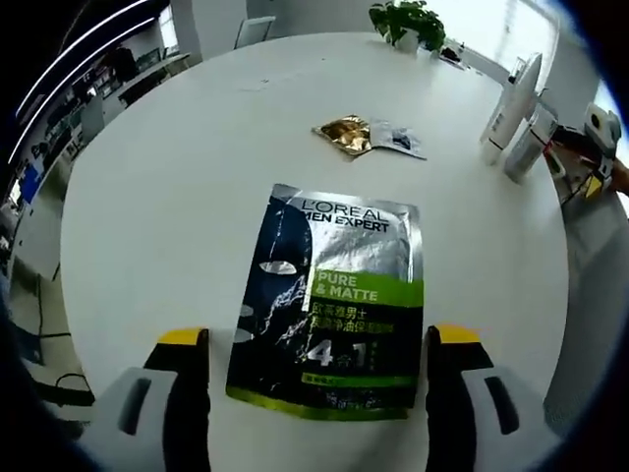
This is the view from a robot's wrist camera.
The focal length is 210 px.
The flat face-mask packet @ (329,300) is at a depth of 122 millimeters.
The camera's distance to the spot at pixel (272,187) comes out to 168 millimeters.
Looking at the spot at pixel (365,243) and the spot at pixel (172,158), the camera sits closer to the spot at pixel (365,243).
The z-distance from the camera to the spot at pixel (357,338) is 112 millimeters.
